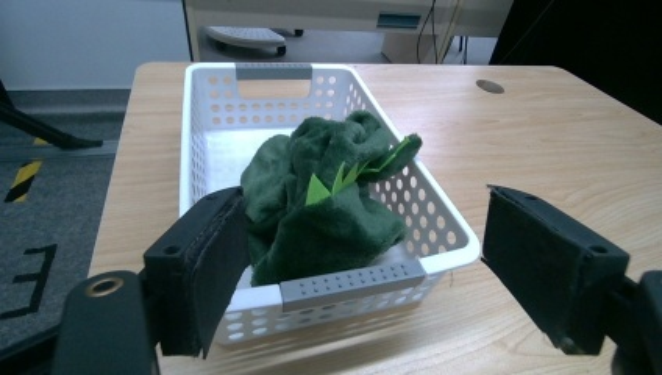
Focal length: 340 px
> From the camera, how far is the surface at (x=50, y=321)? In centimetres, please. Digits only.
75.9
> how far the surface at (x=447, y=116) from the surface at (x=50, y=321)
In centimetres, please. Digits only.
93.6
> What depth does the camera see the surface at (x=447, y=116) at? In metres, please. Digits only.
0.478
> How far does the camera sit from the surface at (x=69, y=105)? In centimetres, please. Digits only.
131.4
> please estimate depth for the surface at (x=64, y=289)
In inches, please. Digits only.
32.1
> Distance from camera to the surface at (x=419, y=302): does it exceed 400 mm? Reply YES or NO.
NO
